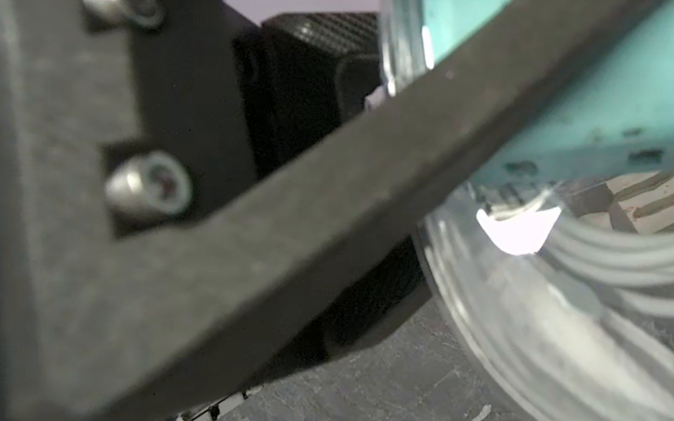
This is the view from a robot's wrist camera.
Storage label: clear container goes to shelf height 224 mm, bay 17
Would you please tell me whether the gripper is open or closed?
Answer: I can't tell from this view whether the gripper is open or closed.
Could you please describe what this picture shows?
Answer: It is a close-up from a gripper camera, with dark grey gripper parts in front of a clear, curved, shiny object and something teal, above a dark grey surface.
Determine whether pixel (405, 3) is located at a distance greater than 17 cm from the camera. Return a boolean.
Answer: False
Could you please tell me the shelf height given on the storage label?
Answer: 224 mm
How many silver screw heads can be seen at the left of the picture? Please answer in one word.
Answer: Two
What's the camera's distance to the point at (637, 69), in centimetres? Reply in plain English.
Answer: About 6.5 cm from the camera.
